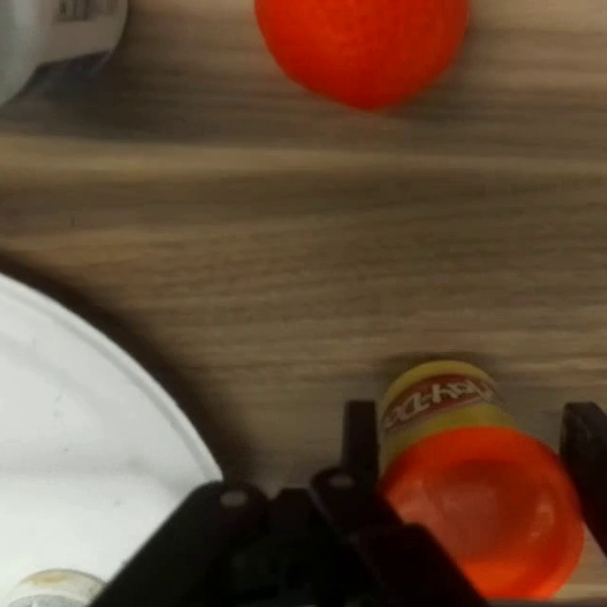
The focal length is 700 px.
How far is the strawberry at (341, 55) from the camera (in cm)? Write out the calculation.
Real size: about 3.8 cm
Edge pixels: (272, 55), (456, 55)
Apparent size = 456 - 272 = 184 px
Depth = focal length * real size / apparent size = 700 * 3.8 / 184 = 14.5 cm
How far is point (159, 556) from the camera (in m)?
0.102
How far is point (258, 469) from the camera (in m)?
0.233
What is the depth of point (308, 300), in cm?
20.6
